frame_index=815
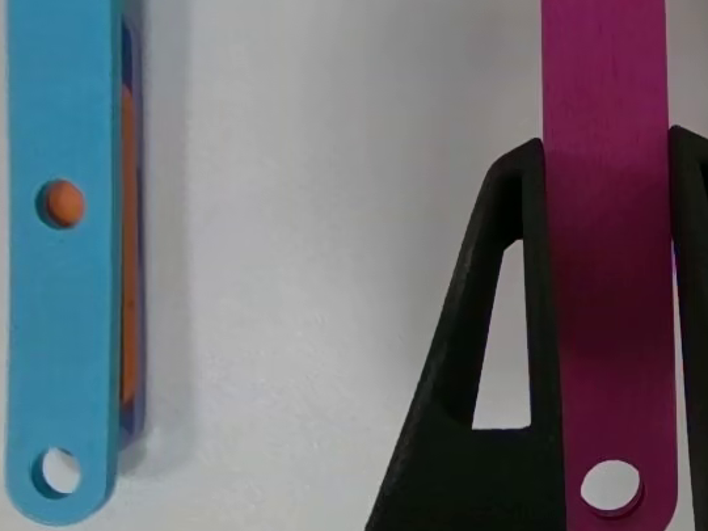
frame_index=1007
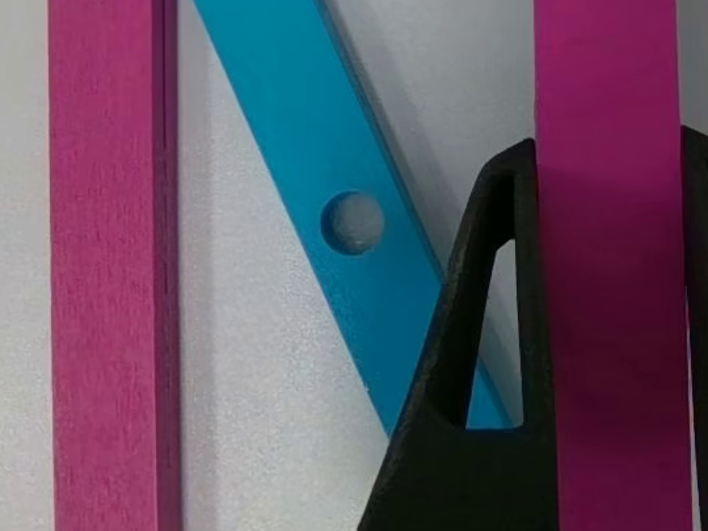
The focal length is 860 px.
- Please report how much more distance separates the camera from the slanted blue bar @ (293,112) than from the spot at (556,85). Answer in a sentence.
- The slanted blue bar @ (293,112) sits 0.025 metres further back.
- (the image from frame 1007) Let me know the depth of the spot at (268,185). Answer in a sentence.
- The spot at (268,185) sits about 0.147 metres away.
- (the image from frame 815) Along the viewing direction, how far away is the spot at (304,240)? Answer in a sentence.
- Its depth is about 0.171 metres.
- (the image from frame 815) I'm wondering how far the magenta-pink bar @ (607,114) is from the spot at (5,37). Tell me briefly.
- About 0.123 metres apart.
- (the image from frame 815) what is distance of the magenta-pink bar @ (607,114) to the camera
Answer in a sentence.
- It's about 0.121 metres away.
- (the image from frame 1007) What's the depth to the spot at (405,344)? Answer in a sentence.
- The spot at (405,344) sits about 0.136 metres away.
